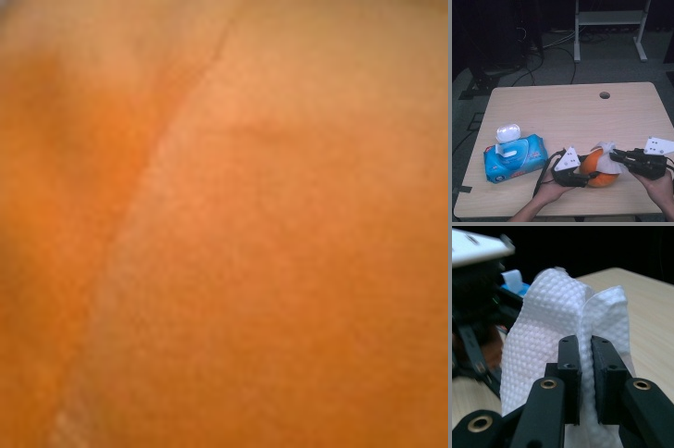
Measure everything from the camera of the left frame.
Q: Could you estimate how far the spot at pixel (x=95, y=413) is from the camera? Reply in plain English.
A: The spot at pixel (x=95, y=413) has a depth from the camera of 7.4 centimeters.
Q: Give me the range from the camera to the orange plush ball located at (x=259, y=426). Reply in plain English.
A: The orange plush ball located at (x=259, y=426) sits 7.4 centimeters from the camera.
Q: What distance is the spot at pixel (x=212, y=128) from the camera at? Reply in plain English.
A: The distance from the camera to the spot at pixel (x=212, y=128) is 7.8 centimeters.
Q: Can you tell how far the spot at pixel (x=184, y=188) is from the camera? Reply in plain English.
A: In camera coordinates, the spot at pixel (x=184, y=188) has a depth of 7.7 centimeters.
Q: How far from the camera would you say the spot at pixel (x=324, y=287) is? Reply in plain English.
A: The distance from the camera to the spot at pixel (x=324, y=287) is 7.6 centimeters.
